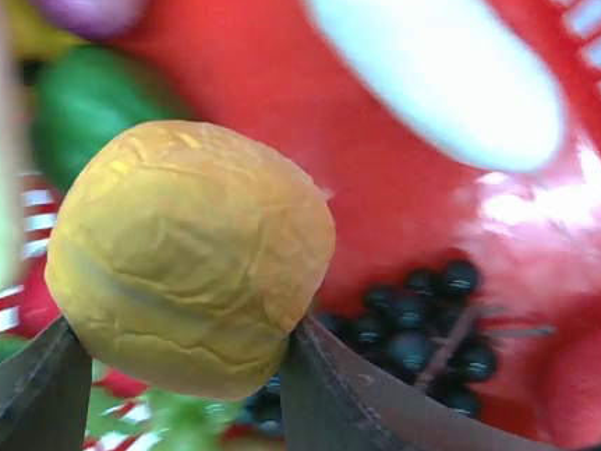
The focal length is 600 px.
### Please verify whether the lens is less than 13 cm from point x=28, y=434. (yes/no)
Yes

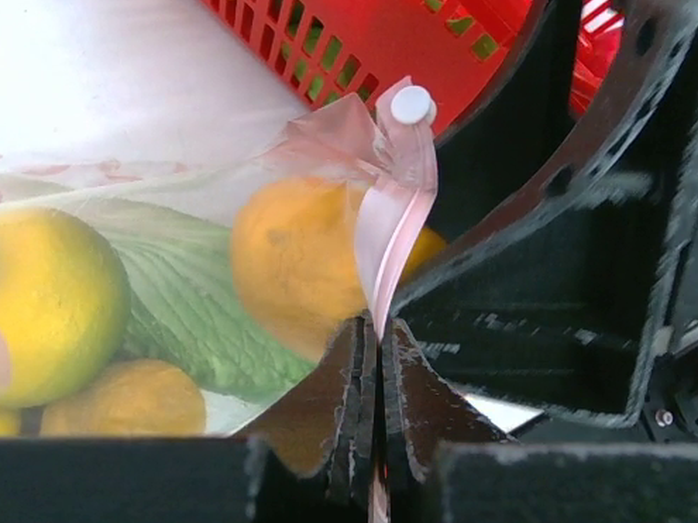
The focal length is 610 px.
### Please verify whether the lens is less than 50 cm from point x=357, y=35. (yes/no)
Yes

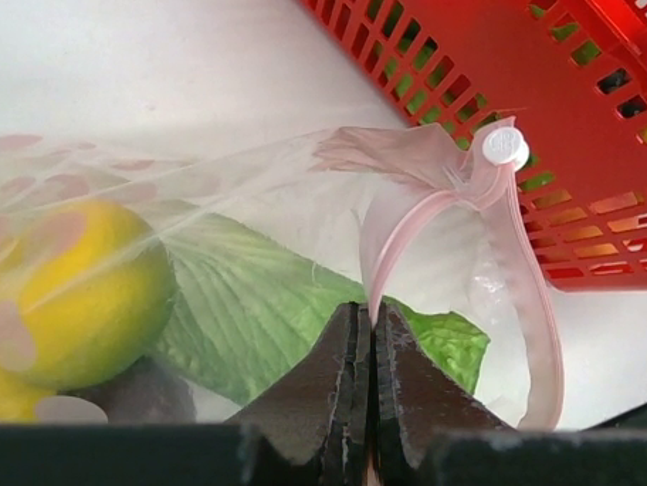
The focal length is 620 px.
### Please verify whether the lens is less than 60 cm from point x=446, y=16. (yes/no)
Yes

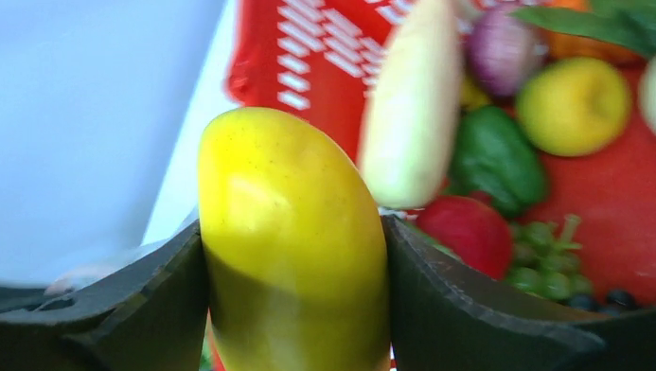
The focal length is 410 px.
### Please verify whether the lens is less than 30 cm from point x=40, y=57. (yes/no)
No

